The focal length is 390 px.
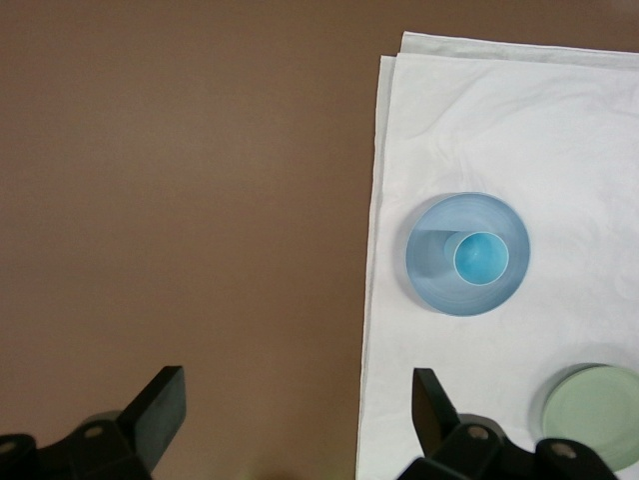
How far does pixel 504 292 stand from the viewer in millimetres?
616

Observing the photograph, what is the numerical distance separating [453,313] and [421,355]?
0.09 metres

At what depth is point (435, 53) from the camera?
0.58 meters

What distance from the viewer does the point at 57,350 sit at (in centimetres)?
65.8

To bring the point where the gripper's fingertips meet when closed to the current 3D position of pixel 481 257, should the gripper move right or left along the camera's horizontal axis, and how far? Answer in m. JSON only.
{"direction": "right", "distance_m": 0.249}

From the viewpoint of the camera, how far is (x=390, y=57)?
0.58 metres

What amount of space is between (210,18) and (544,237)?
0.62 meters

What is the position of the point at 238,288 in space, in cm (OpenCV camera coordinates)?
(-13.9, 7.3, 63.9)

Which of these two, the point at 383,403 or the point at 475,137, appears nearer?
the point at 475,137

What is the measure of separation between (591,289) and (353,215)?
0.41 meters

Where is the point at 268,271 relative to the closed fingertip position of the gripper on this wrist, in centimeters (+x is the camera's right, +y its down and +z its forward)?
(-7.9, -1.8, 47.0)

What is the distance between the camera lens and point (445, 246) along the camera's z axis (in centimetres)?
61.7

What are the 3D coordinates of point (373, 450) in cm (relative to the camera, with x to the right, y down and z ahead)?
(9.1, 36.4, 68.0)

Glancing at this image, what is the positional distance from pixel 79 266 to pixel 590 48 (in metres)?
0.87

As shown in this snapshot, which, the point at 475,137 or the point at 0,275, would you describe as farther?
the point at 0,275

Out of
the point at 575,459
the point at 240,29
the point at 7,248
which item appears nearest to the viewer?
the point at 575,459

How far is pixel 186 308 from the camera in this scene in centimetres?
64.5

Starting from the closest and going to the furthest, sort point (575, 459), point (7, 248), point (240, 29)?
point (575, 459) → point (240, 29) → point (7, 248)

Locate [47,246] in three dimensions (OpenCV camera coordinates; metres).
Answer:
(-0.452, 0.004, 0.629)

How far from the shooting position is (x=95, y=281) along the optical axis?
2.095 feet

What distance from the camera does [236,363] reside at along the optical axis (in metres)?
0.66

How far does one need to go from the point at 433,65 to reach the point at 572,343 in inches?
20.08

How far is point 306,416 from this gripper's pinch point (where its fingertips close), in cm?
56.3

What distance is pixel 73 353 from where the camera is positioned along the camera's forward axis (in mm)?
658

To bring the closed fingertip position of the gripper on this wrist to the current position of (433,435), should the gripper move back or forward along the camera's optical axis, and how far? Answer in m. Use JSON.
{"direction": "back", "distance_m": 0.043}

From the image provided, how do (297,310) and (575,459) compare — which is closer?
(575,459)

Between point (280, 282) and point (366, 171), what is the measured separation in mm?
227
